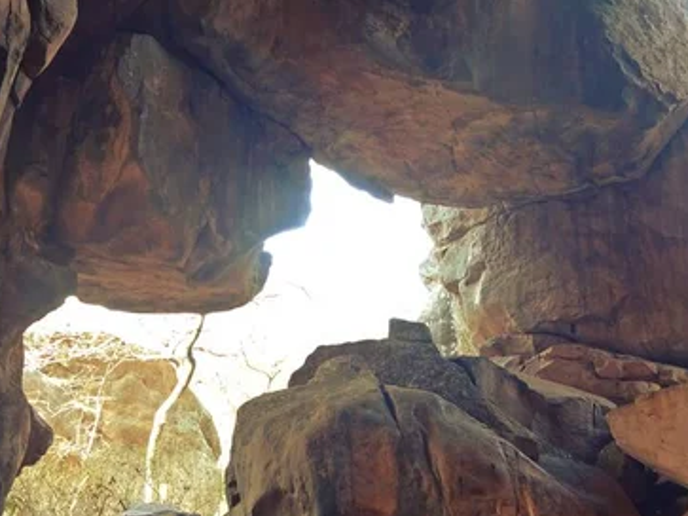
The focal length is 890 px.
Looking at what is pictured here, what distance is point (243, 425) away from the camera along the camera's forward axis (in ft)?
22.0

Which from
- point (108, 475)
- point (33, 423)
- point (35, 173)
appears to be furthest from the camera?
point (108, 475)

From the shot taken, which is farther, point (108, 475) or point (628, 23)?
point (108, 475)

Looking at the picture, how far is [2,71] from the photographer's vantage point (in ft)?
13.1

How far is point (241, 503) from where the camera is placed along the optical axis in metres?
6.19

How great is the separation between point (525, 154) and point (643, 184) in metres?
1.72

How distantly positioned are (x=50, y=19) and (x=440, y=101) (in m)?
4.34

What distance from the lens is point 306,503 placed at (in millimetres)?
5758

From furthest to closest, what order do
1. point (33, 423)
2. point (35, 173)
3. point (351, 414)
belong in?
point (33, 423), point (35, 173), point (351, 414)

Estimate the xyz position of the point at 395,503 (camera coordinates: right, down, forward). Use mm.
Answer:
(327, 1576, 5706)

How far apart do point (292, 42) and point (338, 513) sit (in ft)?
13.2

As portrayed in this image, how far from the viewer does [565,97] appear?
26.4 ft

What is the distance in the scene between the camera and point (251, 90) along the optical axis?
819 cm

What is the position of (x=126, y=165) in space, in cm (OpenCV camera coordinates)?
(-184, -78, 747)

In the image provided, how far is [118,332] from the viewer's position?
1821cm

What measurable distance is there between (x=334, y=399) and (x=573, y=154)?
4.11 metres

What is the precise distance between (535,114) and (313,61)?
6.94 feet

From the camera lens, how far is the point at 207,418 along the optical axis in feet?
60.3

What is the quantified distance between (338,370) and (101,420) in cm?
1187

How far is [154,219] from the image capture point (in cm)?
774

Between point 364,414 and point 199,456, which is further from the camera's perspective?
point 199,456

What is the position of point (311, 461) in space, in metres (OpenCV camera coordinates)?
(-0.21, 1.33, 5.80)
